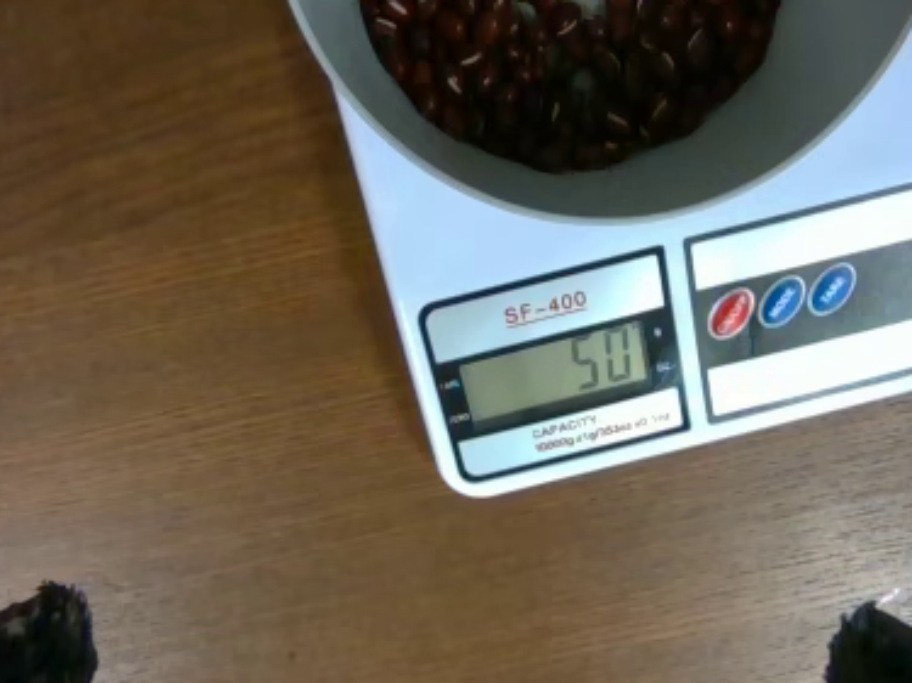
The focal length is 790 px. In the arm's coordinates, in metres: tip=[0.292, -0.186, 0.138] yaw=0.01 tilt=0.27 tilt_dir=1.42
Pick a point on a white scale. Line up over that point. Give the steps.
White scale: pixel (616, 341)
Going straight down, the gripper lands at: (452, 397)
Error right in the picture ≈ 0.045 m
Error up in the picture ≈ 0.017 m
Picture right, in the arm's axes = (cos(yaw), sin(yaw)) = (cos(0.01), sin(0.01)) = (1.000, 0.010)
Picture up, in the arm's axes = (-sin(yaw), cos(yaw)) = (-0.010, 1.000)
Move = error right · picture right + error up · picture up = 0.045 · (1.000, 0.010) + 0.017 · (-0.010, 1.000) = (0.045, 0.017) m
Target = tip + move = (0.292, -0.186) + (0.045, 0.017) = (0.337, -0.169) m
Distance to move = √(0.045² + 0.017²) = 0.048 m
Already lined up (within 0.02 m)? 0.048 ≥ 0.02, so no
